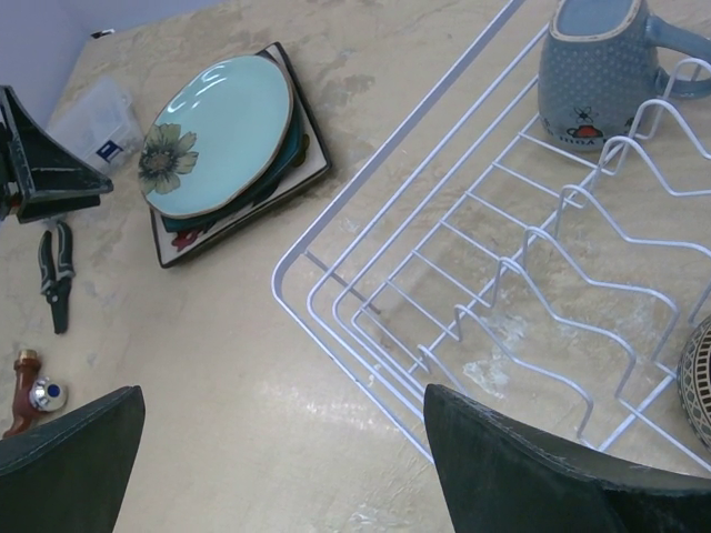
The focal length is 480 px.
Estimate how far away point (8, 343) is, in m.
0.636
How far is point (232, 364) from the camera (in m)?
0.443
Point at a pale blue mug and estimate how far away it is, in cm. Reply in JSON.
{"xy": [601, 74], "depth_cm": 27.9}
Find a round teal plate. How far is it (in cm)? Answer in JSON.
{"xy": [214, 136], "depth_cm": 52.6}
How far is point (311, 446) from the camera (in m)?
0.377
